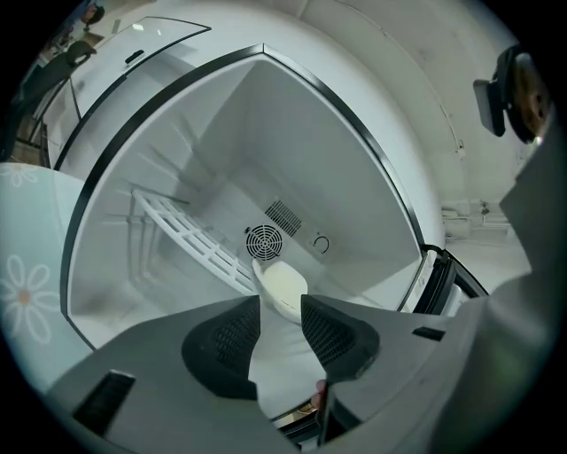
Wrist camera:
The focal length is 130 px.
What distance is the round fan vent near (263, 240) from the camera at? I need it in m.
It's 0.287 m away.

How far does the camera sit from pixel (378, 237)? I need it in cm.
About 20.5 cm from the camera.

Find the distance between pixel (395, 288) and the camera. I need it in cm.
Approximately 16.8 cm.

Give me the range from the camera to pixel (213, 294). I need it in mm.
269 mm from the camera.

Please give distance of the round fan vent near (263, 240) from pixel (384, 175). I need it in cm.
It comes to 24.3 cm.

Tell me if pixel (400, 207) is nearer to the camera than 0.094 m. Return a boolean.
false

